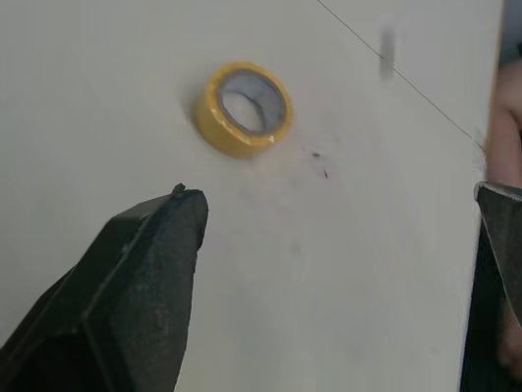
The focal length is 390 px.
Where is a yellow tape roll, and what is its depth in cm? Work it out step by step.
Position in the image: (244, 109)
Opposite edges: (211, 79), (275, 144)
Size in the image = sqrt((275 - 211)**2 + (144 - 79)**2) = 91 px
Physical size ~ 4.3 cm
Depth = focal length * physical size / size in the image = 390 * 4.3 / 91 = 18.4 cm
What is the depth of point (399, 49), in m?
0.323
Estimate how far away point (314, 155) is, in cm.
22.6
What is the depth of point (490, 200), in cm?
9.6
